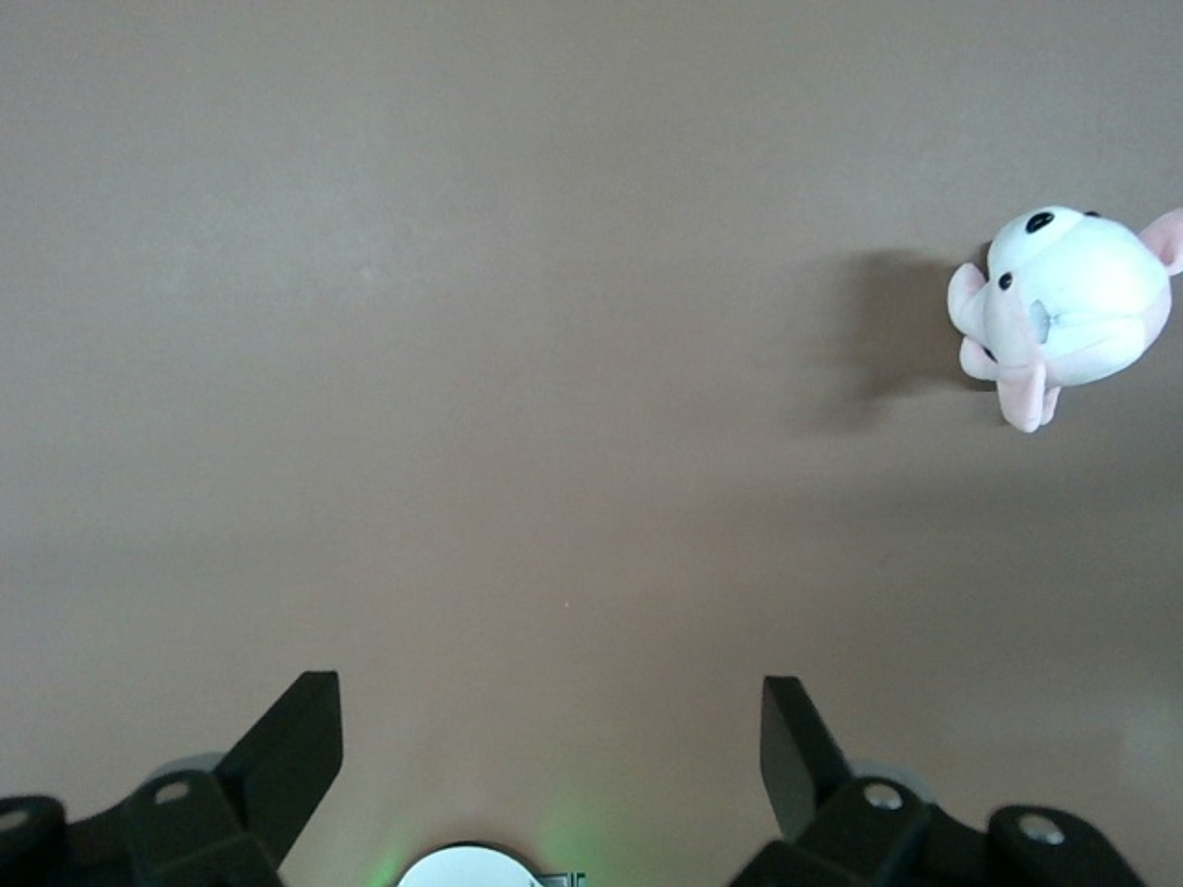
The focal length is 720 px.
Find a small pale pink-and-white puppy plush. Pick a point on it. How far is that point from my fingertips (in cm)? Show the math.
Where the fingertips would meet: pixel (551, 722), depth: about 16.4 cm
Small pale pink-and-white puppy plush: pixel (1074, 300), depth: about 42.3 cm
Forward = object depth - fingertip depth = 42.3 - 16.4 = 25.9 cm
Right of the fingertips: about 29.5 cm
Down from the fingertips: about -15.2 cm
Distance = sqrt(forward^2 + right^2 + down^2) = sqrt(25.9^2 + 29.5^2 + (-15.2)^2) = 42.1 cm
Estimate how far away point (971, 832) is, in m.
0.105
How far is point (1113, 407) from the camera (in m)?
0.584
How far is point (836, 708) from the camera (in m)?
0.631
